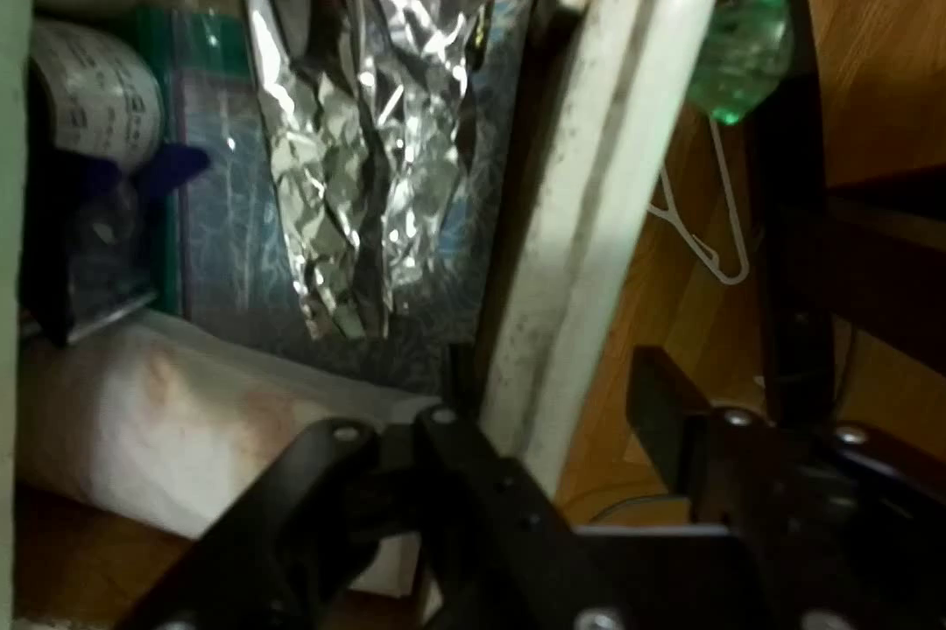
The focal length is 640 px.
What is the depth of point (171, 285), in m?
0.259
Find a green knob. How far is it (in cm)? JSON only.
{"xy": [746, 62], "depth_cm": 16.9}
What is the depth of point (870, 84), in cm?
83.7
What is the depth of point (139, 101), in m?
0.226
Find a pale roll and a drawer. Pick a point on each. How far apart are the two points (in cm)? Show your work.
Pale roll: at (194, 419), depth ≈ 23.7 cm
Drawer: at (573, 263), depth ≈ 14.2 cm
Gap across the image ≈ 12.9 cm
Depth gap = 23.7 − 14.2 = 9.5 cm
Straight-line distance = √(gap across the image² + depth gap²) = √(12.9² + 9.5²) = 16.0 cm
